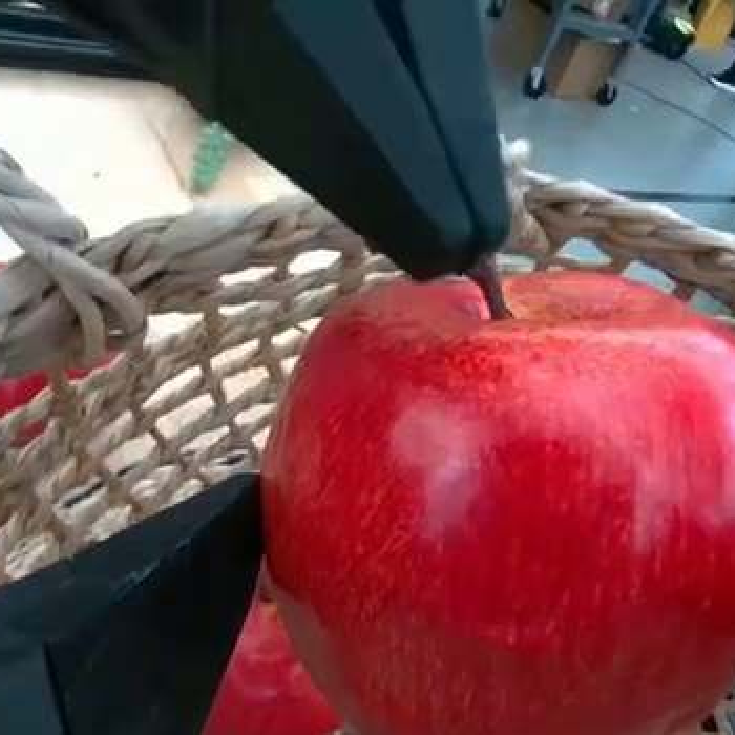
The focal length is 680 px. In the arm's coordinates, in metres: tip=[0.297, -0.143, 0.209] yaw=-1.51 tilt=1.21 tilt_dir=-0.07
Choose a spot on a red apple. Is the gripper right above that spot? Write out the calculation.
Red apple: at (532, 505)
Going straight down, the gripper lands at: (513, 497)
Offset right in the image ~ -0.010 m, ignoring height (the point only appears right of the landing spot because of the viewpoint)
Offset up in the image ~ -0.022 m
Image right, in the arm's axes = (cos(yaw), sin(yaw)) = (cos(-1.51), sin(-1.51)) = (0.061, -0.998)
Image up, in the arm's axes = (-sin(yaw), cos(yaw)) = (0.998, 0.061)
Move = offset right * image right + offset up * image up = -0.010 * (0.061, -0.998) + (-0.022) * (0.998, 0.061) = (-0.023, 0.009) m
Target = tip + move = (0.297, -0.143) + (-0.023, 0.009) = (0.274, -0.134) m
Distance to move = sqrt((-0.023)**2 + 0.009**2) = 0.025 m
Lined up (within 0.02 m)? 0.025 >= 0.02, so no
